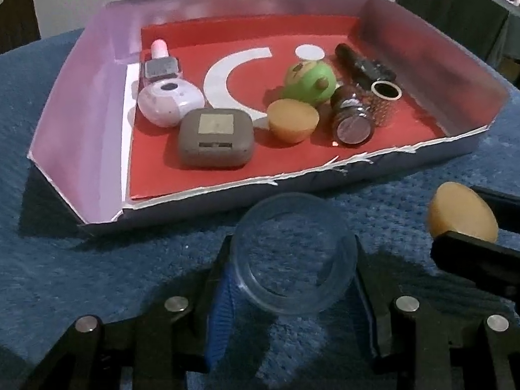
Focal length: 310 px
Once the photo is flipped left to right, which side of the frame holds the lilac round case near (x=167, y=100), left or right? right
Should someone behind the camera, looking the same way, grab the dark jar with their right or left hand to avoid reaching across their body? right
